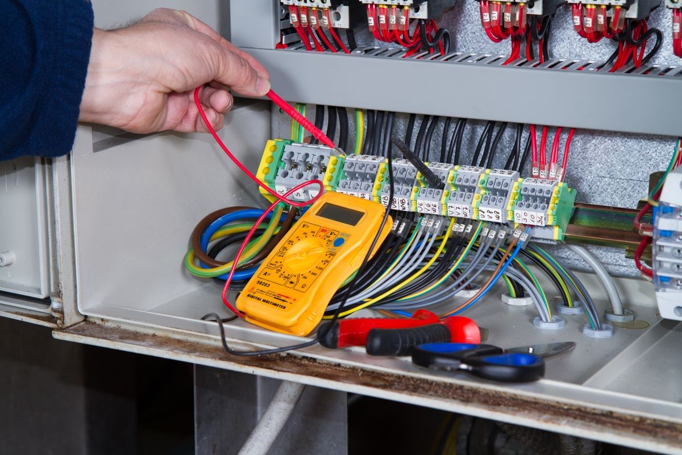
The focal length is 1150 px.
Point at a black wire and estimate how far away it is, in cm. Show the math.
Location: (346, 290)
Edge pixels: (260, 354), (393, 112)
Size in the image = √((393 - 260)² + (354 - 112)²) = 276 px
Physical size ≈ 24.6 cm
Distance from the camera = focal length · physical size / size in the image = 1150 · 24.6 / 276 = 102.5 cm
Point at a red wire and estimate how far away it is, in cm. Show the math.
Location: (242, 166)
Edge pixels: (194, 95), (321, 192)
Size in the image = √((321 - 194)² + (192 - 95)²) = 160 px
Physical size ≈ 15.5 cm
Distance from the camera = focal length · physical size / size in the image = 1150 · 15.5 / 160 = 111.4 cm
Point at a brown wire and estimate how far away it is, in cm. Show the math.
Location: (223, 212)
Edge pixels: (191, 243), (288, 229)
Size in the image = √((288 - 191)² + (243 - 229)²) = 98 px
Physical size ≈ 9.7 cm
Distance from the camera = focal length · physical size / size in the image = 1150 · 9.7 / 98 = 113.8 cm
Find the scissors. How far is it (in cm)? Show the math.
Location: (490, 359)
Edge pixels: (412, 356), (572, 348)
Size in the image = √((572 - 412)² + (356 - 348)²) = 160 px
Physical size ≈ 12.8 cm
Distance from the camera = focal length · physical size / size in the image = 1150 · 12.8 / 160 = 92.0 cm
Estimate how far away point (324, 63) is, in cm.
112.5
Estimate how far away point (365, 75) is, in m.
1.11
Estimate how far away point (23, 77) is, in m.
0.95
